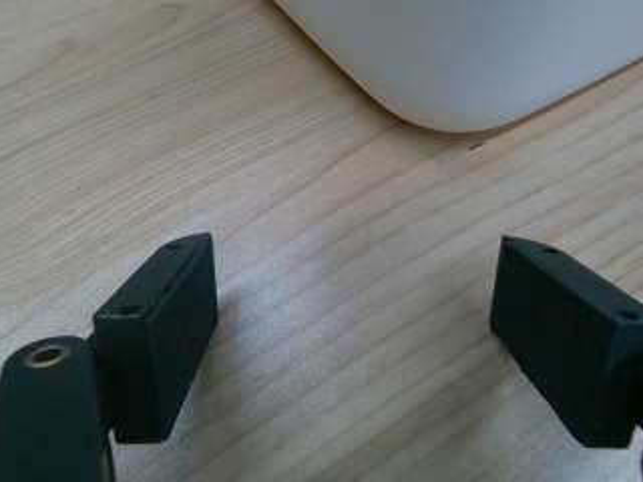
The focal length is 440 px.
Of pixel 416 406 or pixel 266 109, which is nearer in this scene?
pixel 416 406

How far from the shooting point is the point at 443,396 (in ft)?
0.323

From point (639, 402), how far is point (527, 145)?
9.1 cm

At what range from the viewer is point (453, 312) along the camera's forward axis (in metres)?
0.108

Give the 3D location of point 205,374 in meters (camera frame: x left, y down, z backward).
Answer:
(0.026, 0.031, -0.099)

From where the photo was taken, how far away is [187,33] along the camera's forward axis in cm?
15.7

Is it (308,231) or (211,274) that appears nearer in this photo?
(211,274)

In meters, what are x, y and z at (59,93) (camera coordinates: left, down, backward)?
(0.086, -0.048, -0.140)

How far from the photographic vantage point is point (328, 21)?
0.413ft

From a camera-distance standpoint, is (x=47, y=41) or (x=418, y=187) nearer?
(x=418, y=187)

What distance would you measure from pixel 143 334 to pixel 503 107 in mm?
106

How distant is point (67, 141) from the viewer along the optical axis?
130mm

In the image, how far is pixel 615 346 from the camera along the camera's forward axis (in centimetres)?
6.3

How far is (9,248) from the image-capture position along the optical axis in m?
0.113

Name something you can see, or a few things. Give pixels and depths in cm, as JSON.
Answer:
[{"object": "white bin", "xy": [511, 61], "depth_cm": 10.5}]

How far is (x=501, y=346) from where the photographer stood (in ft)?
0.343

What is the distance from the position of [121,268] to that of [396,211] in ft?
0.245
